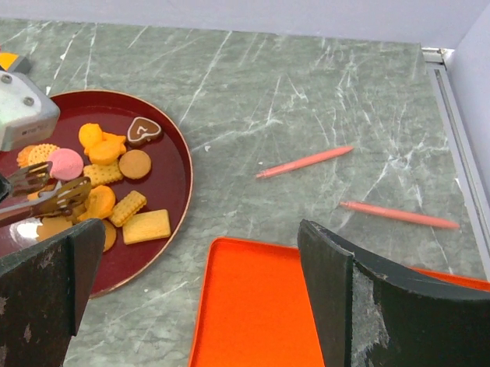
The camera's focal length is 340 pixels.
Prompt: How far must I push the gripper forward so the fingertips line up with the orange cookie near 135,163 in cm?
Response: about 22.4 cm

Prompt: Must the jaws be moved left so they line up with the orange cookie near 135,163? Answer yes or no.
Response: yes

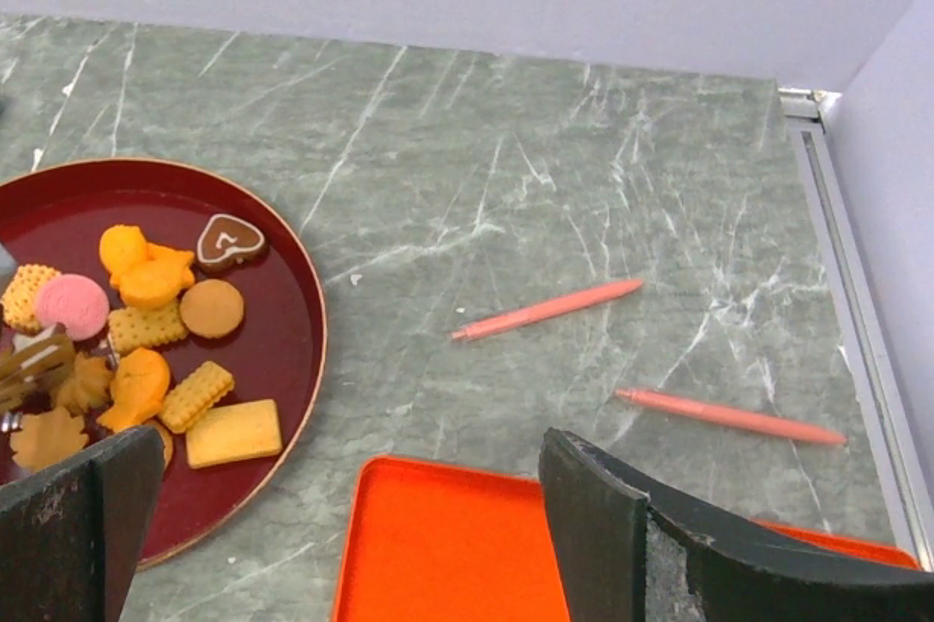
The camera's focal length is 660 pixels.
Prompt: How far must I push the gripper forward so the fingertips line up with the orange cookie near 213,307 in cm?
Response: about 22.4 cm

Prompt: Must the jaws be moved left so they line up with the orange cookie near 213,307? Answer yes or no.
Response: yes

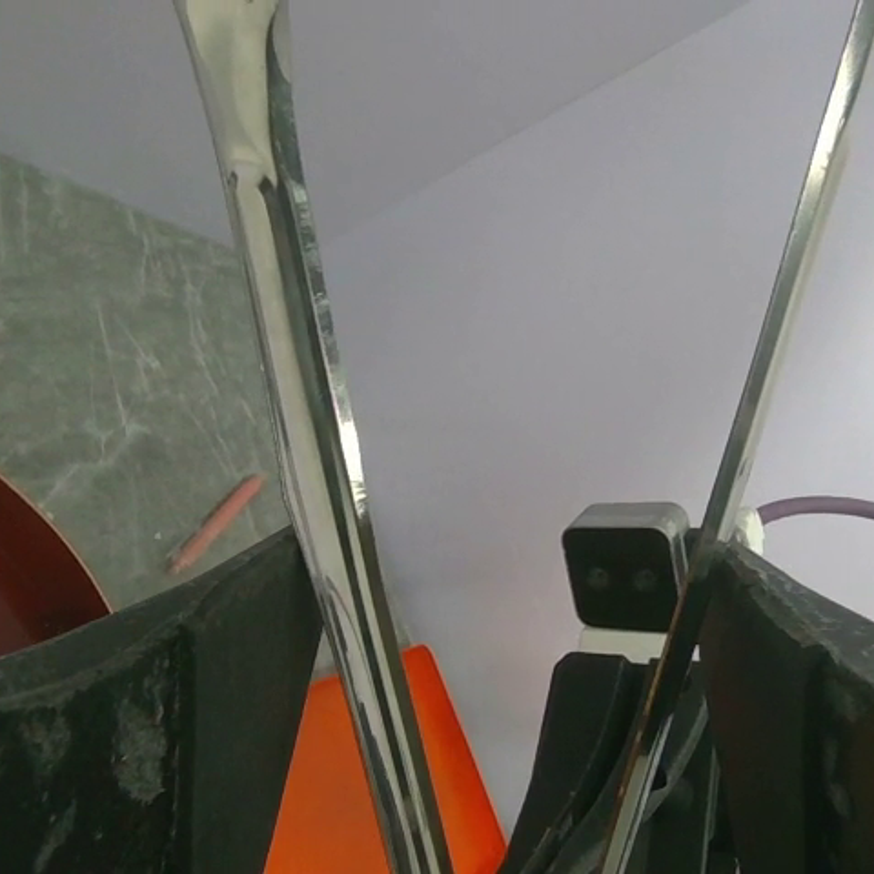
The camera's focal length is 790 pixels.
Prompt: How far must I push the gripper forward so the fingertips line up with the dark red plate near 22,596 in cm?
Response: about 9.6 cm

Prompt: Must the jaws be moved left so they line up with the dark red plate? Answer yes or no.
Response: yes

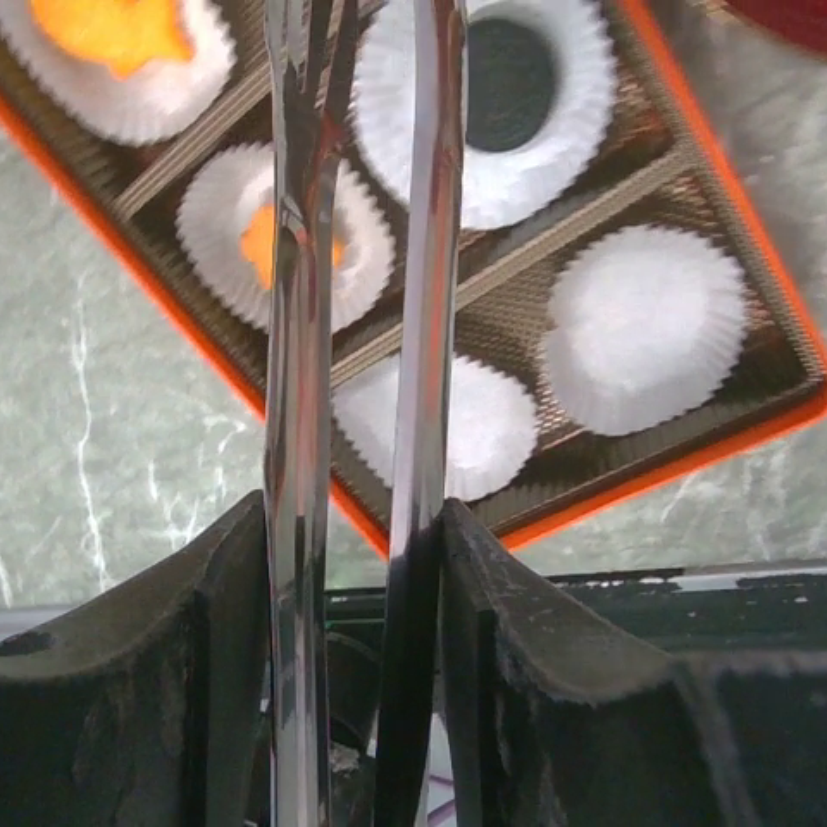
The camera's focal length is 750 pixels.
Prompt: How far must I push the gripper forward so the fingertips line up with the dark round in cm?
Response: about 18.8 cm

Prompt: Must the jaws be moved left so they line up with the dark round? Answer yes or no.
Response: no

